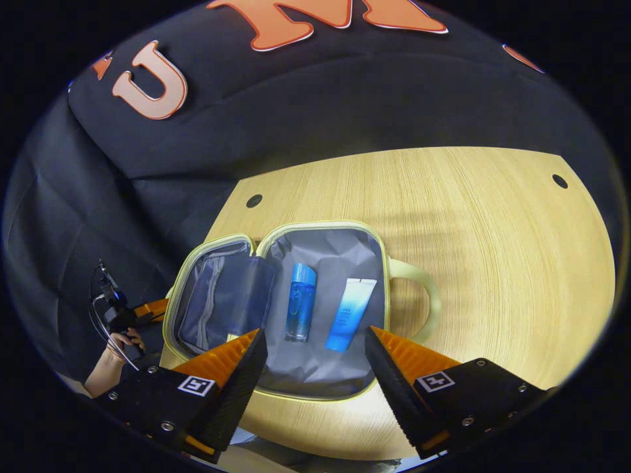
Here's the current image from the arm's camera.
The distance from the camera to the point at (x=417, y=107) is 0.331 m.
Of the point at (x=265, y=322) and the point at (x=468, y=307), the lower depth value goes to the point at (x=468, y=307).
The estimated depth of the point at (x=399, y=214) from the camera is 0.384 m.
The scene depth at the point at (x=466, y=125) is 0.329 m.
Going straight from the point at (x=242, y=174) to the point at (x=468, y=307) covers 0.723 m.
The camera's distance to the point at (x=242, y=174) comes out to 0.653 m.
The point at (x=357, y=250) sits 0.338 m from the camera.
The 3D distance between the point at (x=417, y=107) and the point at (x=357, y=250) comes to 0.371 m.
